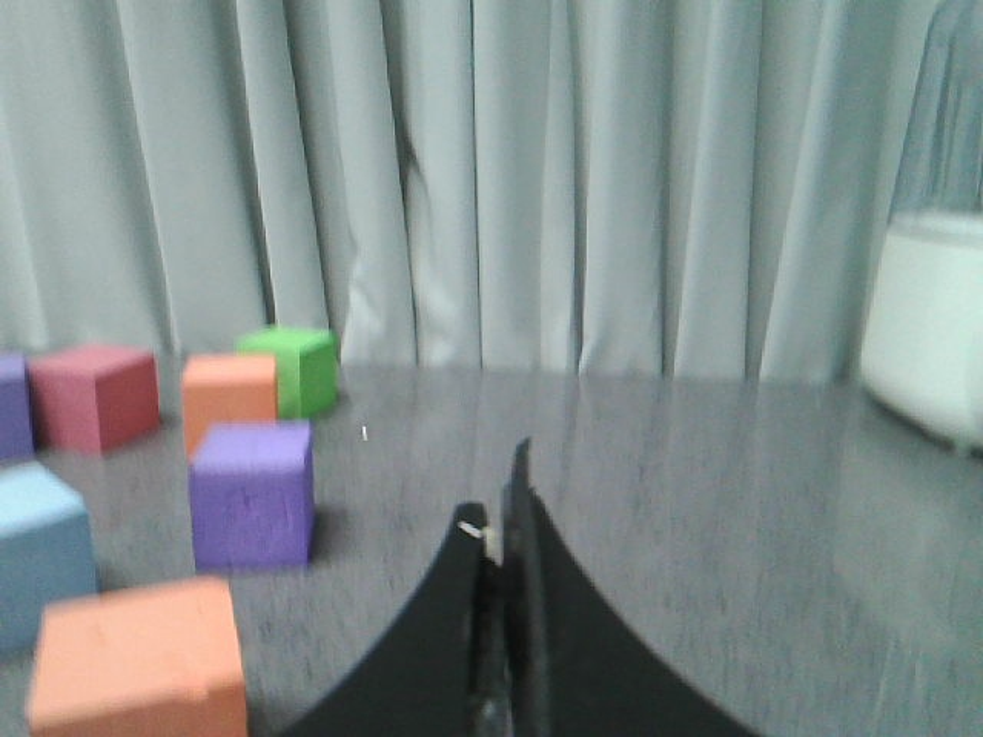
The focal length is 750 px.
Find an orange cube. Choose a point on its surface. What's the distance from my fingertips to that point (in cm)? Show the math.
Where the fingertips would meet: pixel (506, 558), depth ≈ 11.7 cm
Orange cube: pixel (139, 660), depth ≈ 25.1 cm
Forward = object depth - fingertip depth = 25.1 - 11.7 = 13.4 cm
Right of the fingertips ≈ -11.7 cm
Down from the fingertips ≈ 7.0 cm
Total distance = sqrt(forward^2 + right^2 + down^2) = sqrt(13.4^2 + (-11.7)^2 + 7.0^2) = 19.1 cm
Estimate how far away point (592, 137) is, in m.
0.73
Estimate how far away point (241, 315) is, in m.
0.80
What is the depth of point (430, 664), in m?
0.07
